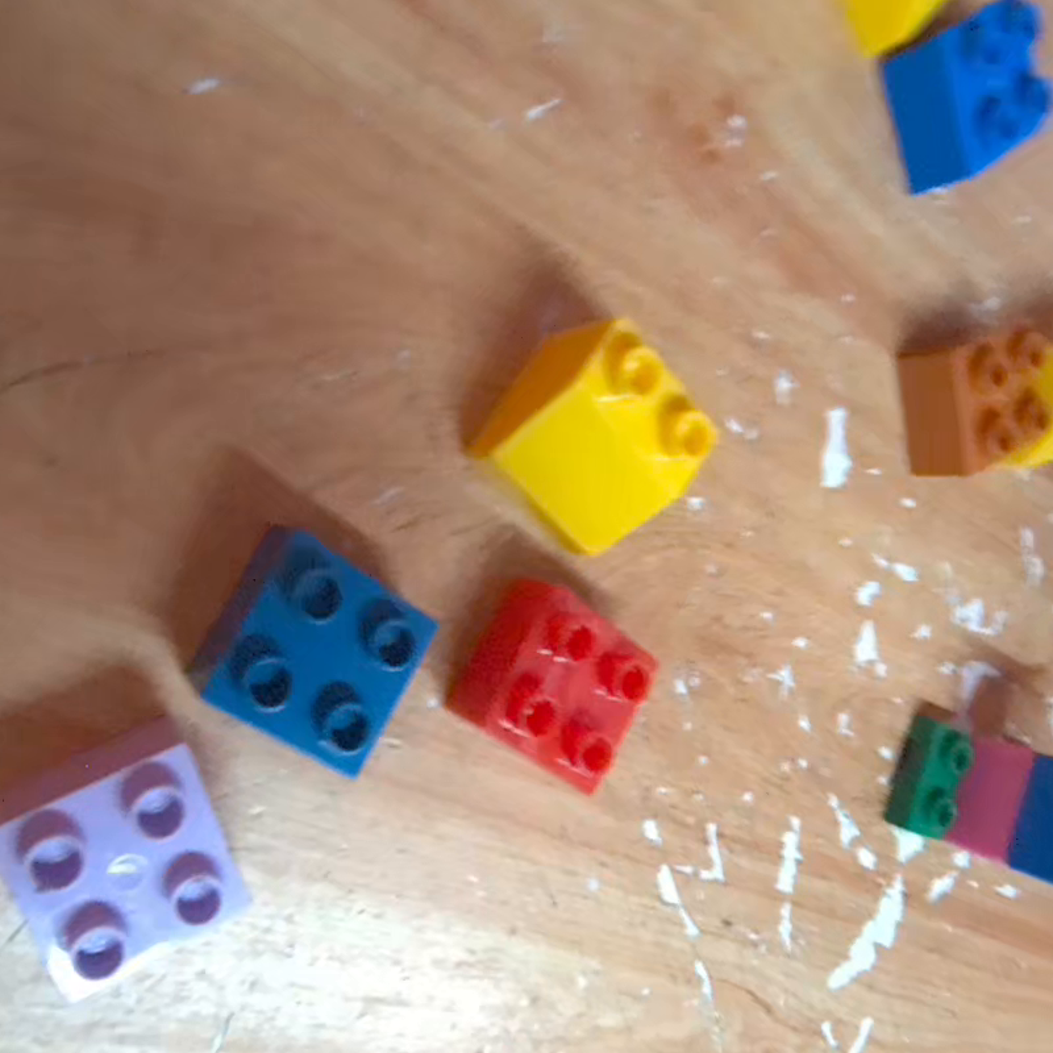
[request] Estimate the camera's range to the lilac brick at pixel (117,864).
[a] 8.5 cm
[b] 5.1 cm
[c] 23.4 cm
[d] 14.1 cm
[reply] [d] 14.1 cm
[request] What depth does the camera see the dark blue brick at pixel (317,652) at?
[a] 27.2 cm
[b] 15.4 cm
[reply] [b] 15.4 cm
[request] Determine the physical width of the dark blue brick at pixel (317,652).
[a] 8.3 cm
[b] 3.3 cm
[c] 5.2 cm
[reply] [b] 3.3 cm
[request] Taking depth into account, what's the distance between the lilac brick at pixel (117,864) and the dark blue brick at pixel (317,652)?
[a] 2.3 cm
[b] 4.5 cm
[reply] [b] 4.5 cm
